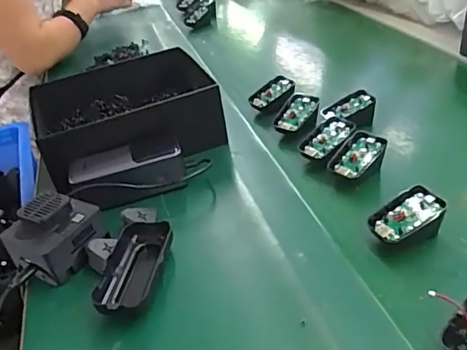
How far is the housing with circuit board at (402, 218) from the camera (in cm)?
47.0
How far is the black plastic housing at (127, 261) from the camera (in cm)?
45.9
